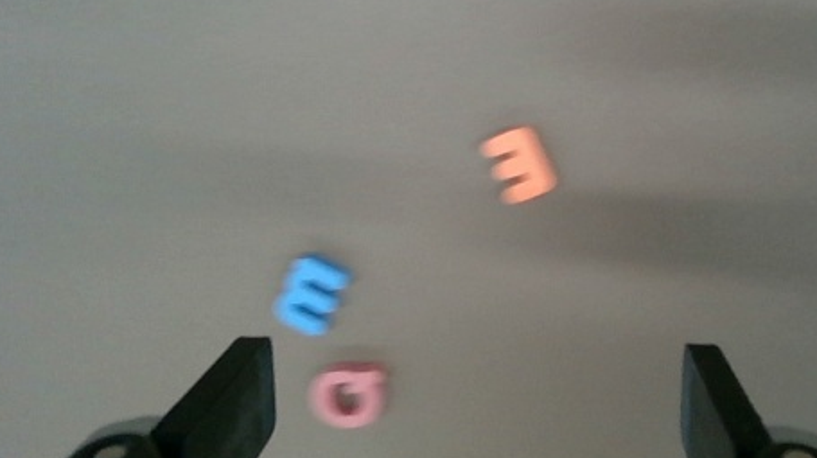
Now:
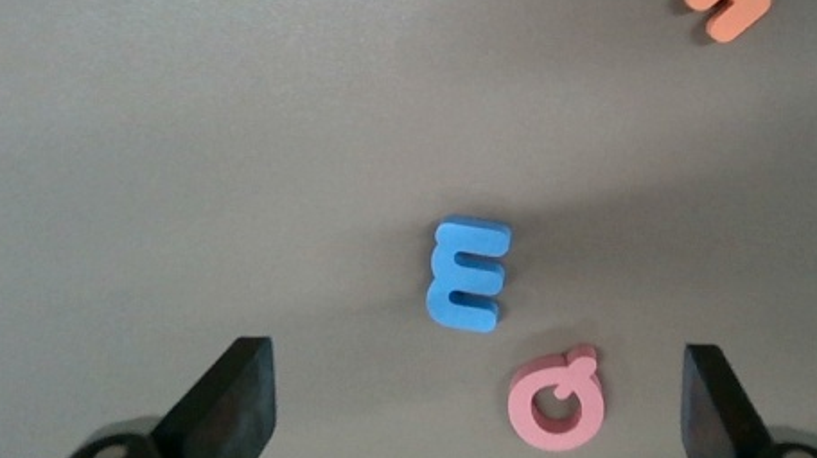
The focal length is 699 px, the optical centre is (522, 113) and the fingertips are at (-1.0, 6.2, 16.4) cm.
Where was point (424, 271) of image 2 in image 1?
[277, 285]
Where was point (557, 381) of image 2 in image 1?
[353, 381]
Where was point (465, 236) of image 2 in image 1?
[315, 270]
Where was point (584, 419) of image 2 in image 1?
[363, 412]
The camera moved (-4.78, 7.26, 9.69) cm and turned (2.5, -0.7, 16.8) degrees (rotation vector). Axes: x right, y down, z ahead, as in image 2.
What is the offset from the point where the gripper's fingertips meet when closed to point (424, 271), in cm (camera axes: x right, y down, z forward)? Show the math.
Match in image 1: (277, 285)
Lens distortion: small
With the camera's turn undone = (277, 285) rotated by (-2.5, 0.7, -16.8) degrees = (348, 380)
Shift in y = 380 − 271 = 109 px
Pixels from centre = 380 − 113 = 267 px
Depth = (focal length × move down − pixels from centre × move ahead) ÷ shift = (699 × 7.26 − 267 × 9.69) ÷ 109 = (5074.74 − 2587.23) ÷ 109 = 2487.51 ÷ 109 = 22.8 cm
Right of the camera = (x − centre x) × depth ÷ focal length = (424 − 522) × 22.8 ÷ 699 = -3.2 cm
Down from the camera = (y − centre y) × depth ÷ focal length = (271 − 113) × 22.8 ÷ 699 = 5.2 cm
Offset = (right, down, depth) − fingertips = (-3.2, 5.2, 22.8) − (-1.0, 6.2, 16.4) = (-2.2, -1.0, 6.4) cm
Between the fingers? no
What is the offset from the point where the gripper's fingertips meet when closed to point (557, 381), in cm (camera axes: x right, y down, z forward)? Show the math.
Match in image 1: (353, 381)
Lens distortion: small
With the camera's turn undone = (353, 381) rotated by (-2.5, 0.7, -16.8) degrees = (449, 453)
Shift in x = 449 − 557 = -108 px
Pixels from centre = 449 − 522 = -73 px
Depth = (focal length × move right − pixels from centre × move ahead) ÷ shift = (699 × (-4.78) − (-73) × 9.69) ÷ (-108) = (-3341.22 − (-707.37)) ÷ (-108) = -2633.85 ÷ (-108) = 24.4 cm
Right of the camera = (x − centre x) × depth ÷ focal length = (557 − 522) × 24.4 ÷ 699 = 1.2 cm
Down from the camera = (y − centre y) × depth ÷ focal length = (381 − 113) × 24.4 ÷ 699 = 9.4 cm
Offset = (right, down, depth) − fingertips = (1.2, 9.4, 24.4) − (-1.0, 6.2, 16.4) = (2.2, 3.2, 8.0) cm
Between the fingers? no
